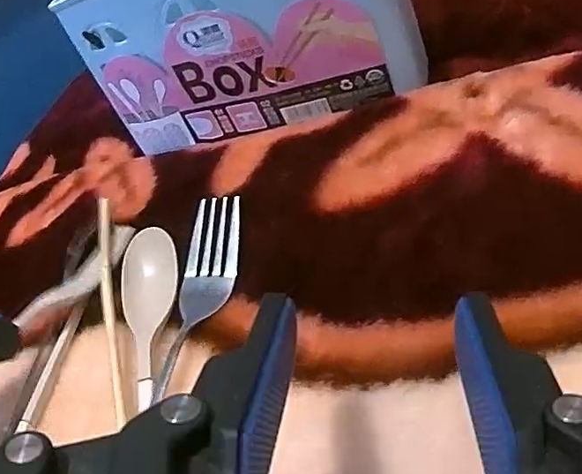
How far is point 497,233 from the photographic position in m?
0.170

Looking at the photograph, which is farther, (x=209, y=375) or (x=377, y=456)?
(x=377, y=456)

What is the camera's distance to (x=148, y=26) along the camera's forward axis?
25.8 centimetres

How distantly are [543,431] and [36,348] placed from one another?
0.776 ft

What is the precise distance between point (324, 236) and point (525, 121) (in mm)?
93

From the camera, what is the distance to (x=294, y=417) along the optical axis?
158mm

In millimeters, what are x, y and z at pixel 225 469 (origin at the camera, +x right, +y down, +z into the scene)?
(-11, 36, 78)

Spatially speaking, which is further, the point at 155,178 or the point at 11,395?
the point at 155,178

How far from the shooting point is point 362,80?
0.259m

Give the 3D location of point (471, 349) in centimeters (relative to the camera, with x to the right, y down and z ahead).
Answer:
(3.6, 2.4, 10.5)

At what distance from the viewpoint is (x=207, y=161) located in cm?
28.9

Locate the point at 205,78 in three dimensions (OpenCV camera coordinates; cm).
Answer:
(-4.6, -8.2, 27.3)

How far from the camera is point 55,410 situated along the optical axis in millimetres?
207

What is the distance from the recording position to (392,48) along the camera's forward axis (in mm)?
247

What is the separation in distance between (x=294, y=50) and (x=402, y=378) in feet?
0.549

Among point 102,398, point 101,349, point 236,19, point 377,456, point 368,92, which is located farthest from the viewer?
point 368,92

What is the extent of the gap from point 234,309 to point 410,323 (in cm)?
7.0

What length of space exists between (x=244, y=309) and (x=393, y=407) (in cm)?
7.3

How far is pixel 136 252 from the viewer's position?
239 mm

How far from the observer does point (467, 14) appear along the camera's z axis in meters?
0.288

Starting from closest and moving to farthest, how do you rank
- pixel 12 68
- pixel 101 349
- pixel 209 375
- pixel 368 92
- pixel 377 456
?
pixel 209 375, pixel 377 456, pixel 101 349, pixel 368 92, pixel 12 68

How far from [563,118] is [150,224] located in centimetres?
19.8
